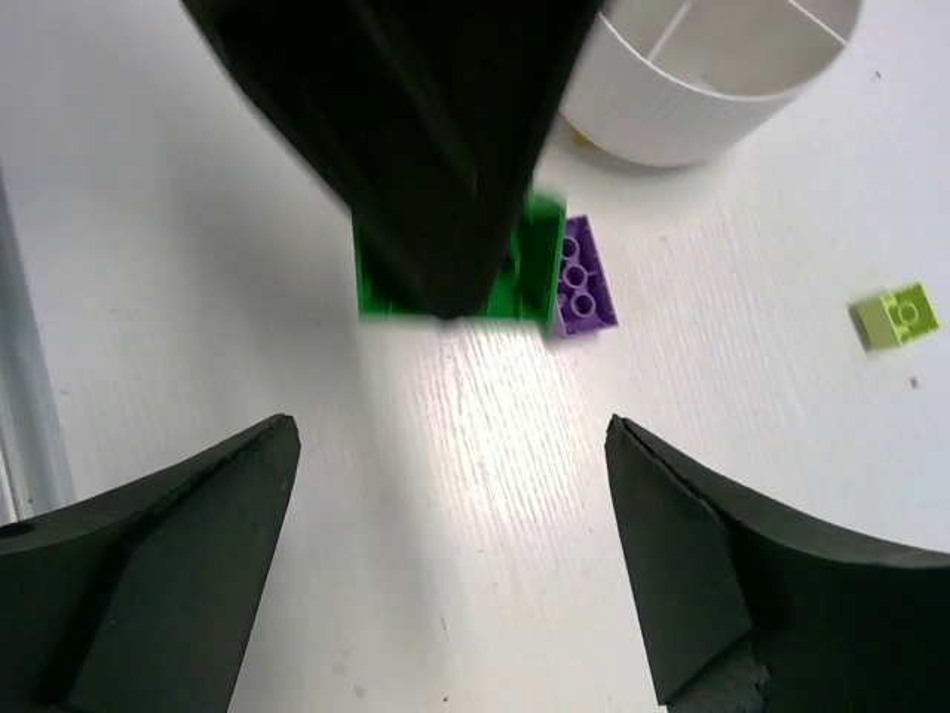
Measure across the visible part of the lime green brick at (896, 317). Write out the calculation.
Actual size ≈ 3.4 cm
Edge pixels: (886, 291), (906, 342)
Apparent size = sqrt((906 - 886)^2 + (342 - 291)^2) = 55 px
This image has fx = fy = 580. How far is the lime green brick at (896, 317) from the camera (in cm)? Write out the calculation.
Distance = focal length * actual size / apparent size = 580 * 3.4 / 55 = 35.9 cm
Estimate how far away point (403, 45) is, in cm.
9.3
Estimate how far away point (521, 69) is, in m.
0.094
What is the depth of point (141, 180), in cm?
30.5
